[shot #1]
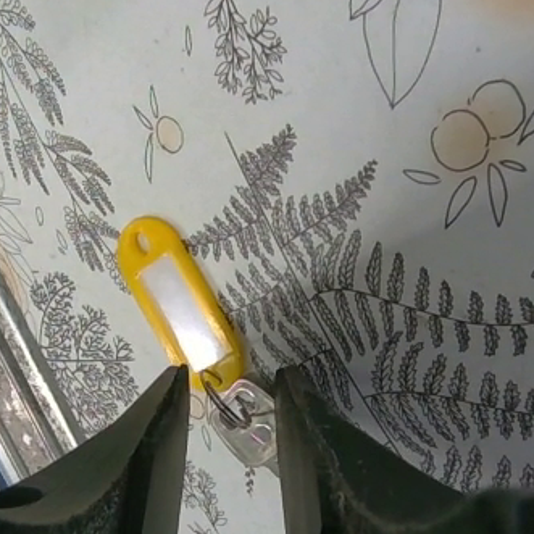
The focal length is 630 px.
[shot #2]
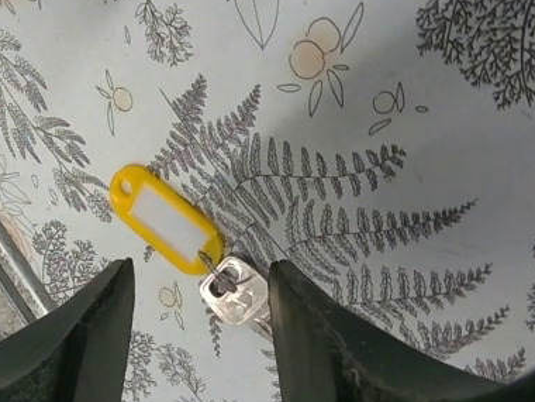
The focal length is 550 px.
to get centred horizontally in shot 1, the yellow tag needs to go right.
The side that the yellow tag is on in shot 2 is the left.
